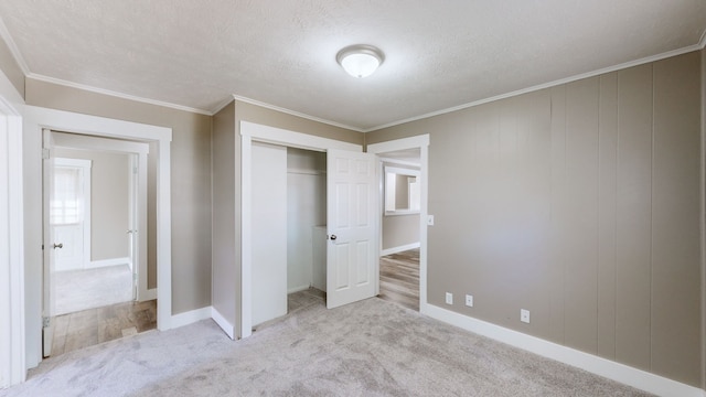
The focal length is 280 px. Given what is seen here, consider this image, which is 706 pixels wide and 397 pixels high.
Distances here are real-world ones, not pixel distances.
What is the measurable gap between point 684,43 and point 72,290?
23.4 feet

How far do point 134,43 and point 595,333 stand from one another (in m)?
3.95

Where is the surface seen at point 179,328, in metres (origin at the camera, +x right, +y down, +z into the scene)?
(-1.84, 1.37, 3.01)

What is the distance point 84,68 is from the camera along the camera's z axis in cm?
219

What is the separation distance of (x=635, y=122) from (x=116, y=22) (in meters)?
3.48

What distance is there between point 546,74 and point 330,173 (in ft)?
7.69

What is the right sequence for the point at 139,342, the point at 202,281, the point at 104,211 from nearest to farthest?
the point at 139,342, the point at 202,281, the point at 104,211

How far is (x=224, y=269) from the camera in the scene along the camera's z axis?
3.01 m

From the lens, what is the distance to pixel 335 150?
3.59 m

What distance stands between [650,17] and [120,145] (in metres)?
5.11

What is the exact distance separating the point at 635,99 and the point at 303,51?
2.43 metres

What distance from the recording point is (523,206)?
265 centimetres

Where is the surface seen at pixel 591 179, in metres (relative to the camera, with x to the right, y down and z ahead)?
(1.92, -0.16, 2.29)

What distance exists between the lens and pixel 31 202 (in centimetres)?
226

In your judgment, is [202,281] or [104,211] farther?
[104,211]

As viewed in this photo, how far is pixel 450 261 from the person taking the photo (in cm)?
316

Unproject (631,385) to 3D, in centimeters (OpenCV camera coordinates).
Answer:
(205, 137, 209)

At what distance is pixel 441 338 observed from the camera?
2818 mm

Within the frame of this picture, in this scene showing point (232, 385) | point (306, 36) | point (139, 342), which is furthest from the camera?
point (139, 342)

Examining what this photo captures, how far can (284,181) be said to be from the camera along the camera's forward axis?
10.9 ft

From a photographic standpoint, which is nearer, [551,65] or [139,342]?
[551,65]

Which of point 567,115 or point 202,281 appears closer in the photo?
point 567,115

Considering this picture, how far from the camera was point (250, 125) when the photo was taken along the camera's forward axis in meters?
2.86
